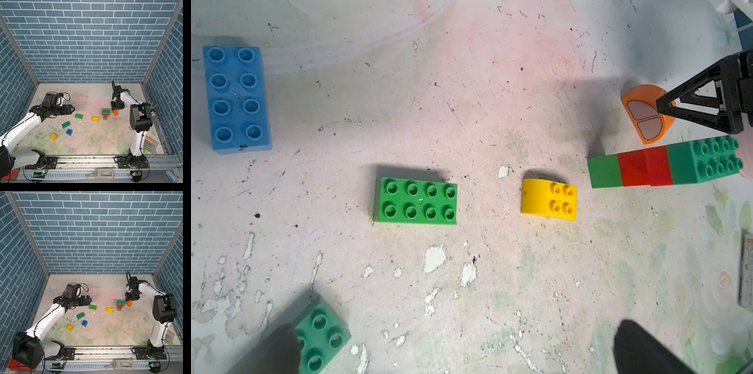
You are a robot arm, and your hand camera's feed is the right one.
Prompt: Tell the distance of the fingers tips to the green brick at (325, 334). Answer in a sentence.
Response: The Euclidean distance from the gripper fingertips to the green brick at (325, 334) is 15.8 centimeters.

